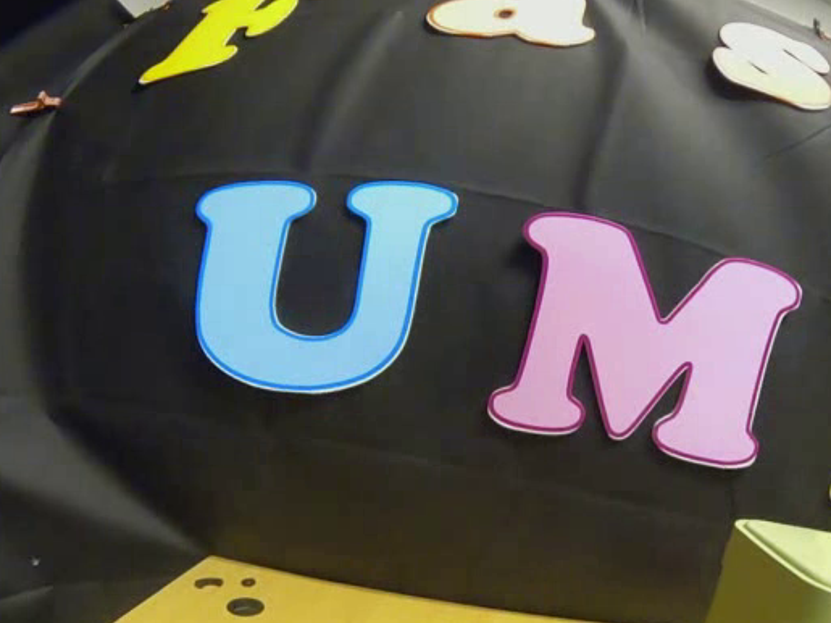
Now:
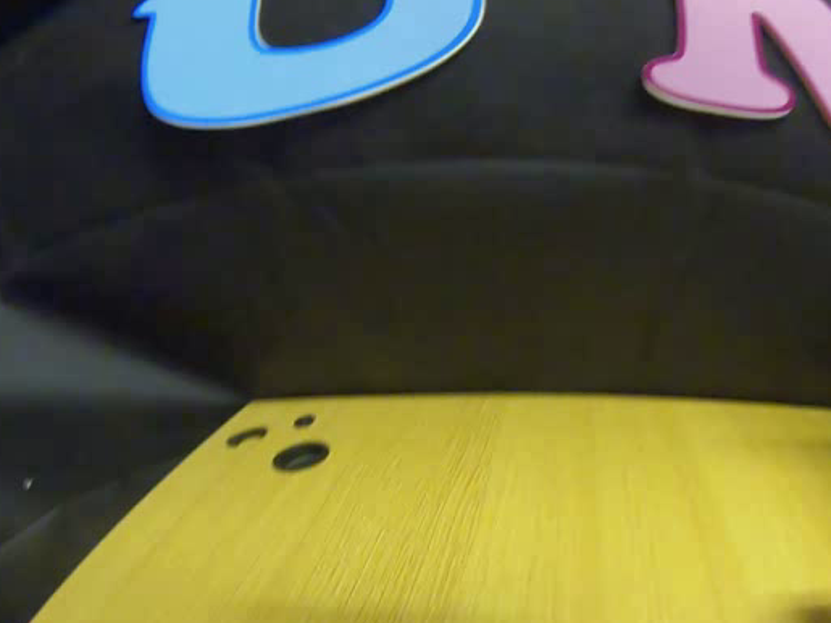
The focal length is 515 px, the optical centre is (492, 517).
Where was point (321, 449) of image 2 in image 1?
[258, 605]
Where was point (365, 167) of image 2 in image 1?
[319, 439]
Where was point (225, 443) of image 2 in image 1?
[192, 583]
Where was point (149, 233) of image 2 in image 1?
[176, 431]
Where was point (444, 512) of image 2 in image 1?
out of view
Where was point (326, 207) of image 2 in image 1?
[291, 457]
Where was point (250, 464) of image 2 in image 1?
[211, 603]
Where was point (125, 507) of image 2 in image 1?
[104, 605]
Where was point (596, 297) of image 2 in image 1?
[438, 541]
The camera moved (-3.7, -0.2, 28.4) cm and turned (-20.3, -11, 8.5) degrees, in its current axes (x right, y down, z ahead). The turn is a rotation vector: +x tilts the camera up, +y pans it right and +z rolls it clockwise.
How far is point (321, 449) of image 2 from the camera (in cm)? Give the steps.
In image 1: (258, 605)
Lens distortion: too large to triangulate
Depth by eye: about 45.0 cm
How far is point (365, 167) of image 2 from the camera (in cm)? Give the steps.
In image 1: (319, 439)
Lens distortion: too large to triangulate
Depth by eye: about 29.5 cm
